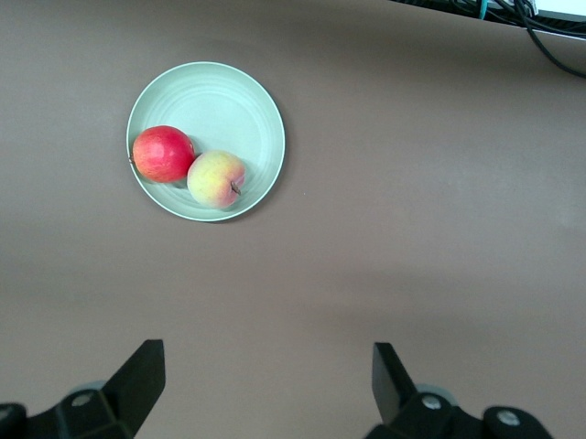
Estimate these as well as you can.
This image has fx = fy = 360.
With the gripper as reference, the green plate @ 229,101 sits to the left.
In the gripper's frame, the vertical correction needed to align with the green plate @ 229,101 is 19.4 centimeters up.
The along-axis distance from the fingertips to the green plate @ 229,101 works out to 38.5 centimeters.
